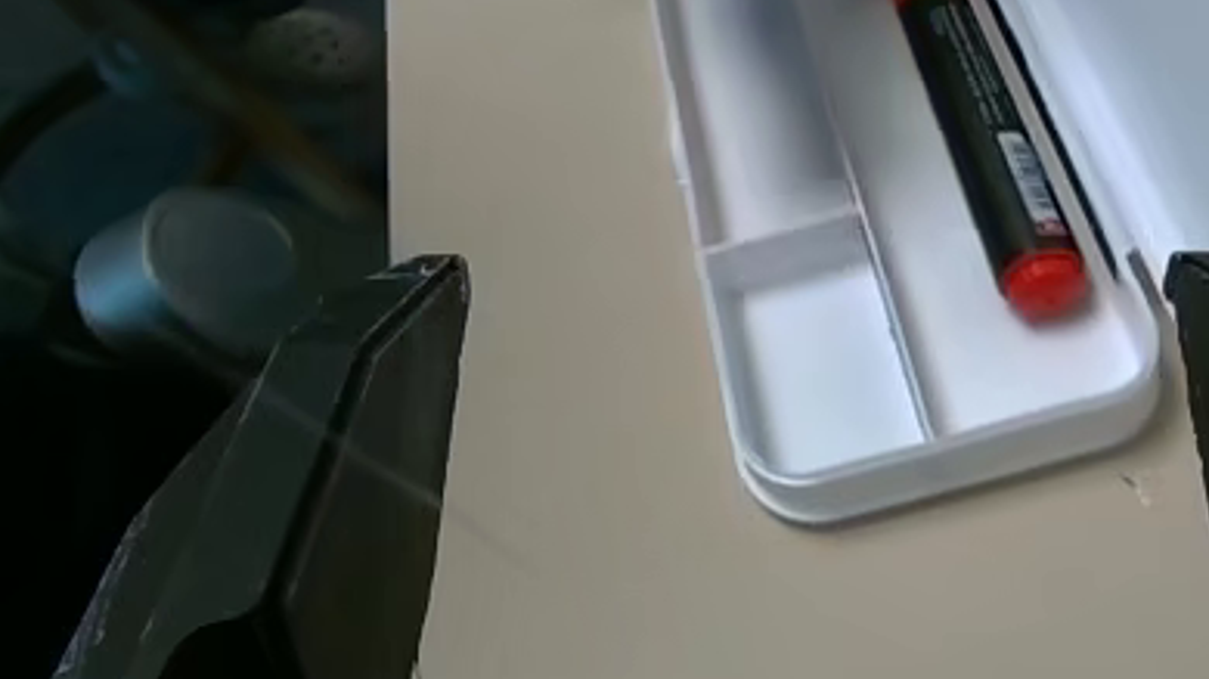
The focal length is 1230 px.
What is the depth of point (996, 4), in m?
0.320
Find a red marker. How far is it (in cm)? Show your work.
Location: (978, 122)
Endpoints: (944, 134), (1014, 108)
Apparent size = √((1014 − 944)² + (134 − 108)²) = 75 px
Real size ≈ 1.6 cm
Distance from the camera = focal length × real size / apparent size = 1230 × 1.6 / 75 = 26.2 cm
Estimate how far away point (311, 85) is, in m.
1.146
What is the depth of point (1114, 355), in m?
0.250
